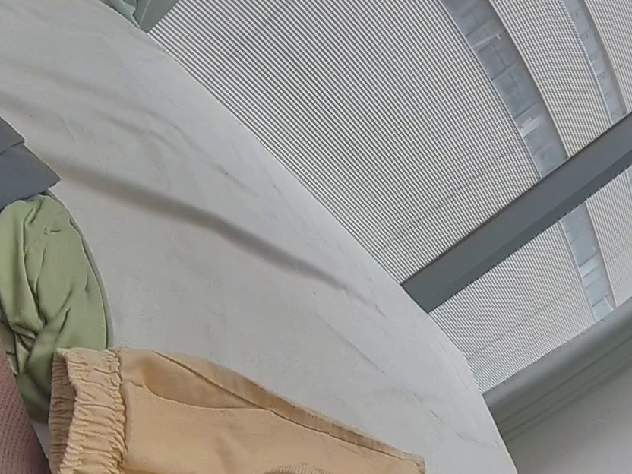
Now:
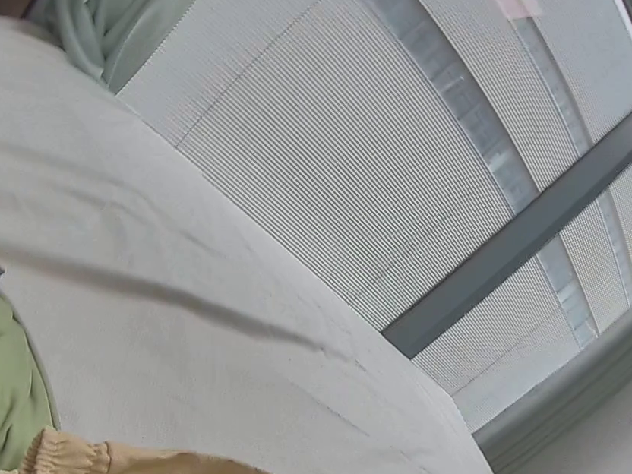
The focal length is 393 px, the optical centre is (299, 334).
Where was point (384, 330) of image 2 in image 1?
[402, 282]
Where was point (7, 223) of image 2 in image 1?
[56, 141]
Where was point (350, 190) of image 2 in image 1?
[378, 140]
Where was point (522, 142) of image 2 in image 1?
[555, 107]
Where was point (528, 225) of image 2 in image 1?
[553, 190]
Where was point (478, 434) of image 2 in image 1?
[486, 395]
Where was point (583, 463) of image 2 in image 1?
[587, 434]
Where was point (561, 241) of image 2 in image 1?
[586, 211]
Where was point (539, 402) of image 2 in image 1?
[550, 369]
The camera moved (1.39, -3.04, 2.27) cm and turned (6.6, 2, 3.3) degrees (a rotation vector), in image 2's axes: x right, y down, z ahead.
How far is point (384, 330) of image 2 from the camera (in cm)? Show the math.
Match in image 1: (402, 282)
Lens distortion: small
With the camera's turn undone = (402, 282) rotated by (-6.6, -2, -3.3) degrees = (385, 322)
Shift in y = 322 - 330 = -8 px, too small to triangulate
Depth ≈ 154.9 cm
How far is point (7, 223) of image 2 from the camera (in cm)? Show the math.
Match in image 1: (56, 141)
Lens distortion: too large to triangulate
Depth ≈ 28.8 cm
